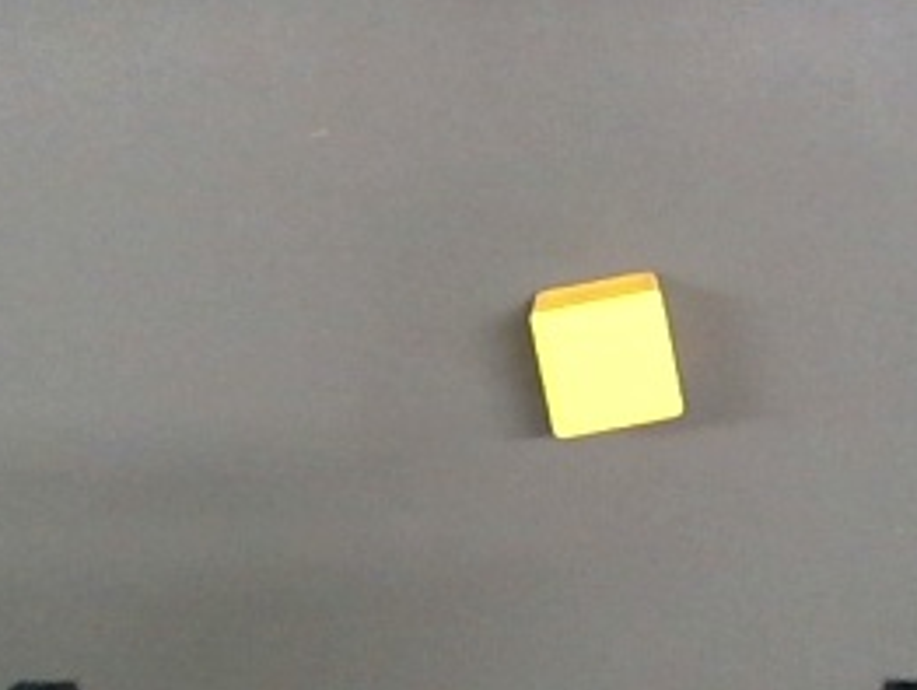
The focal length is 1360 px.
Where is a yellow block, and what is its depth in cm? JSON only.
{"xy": [600, 330], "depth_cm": 51.6}
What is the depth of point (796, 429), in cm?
56.7
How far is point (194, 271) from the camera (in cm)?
56.7
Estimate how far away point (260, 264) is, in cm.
56.6
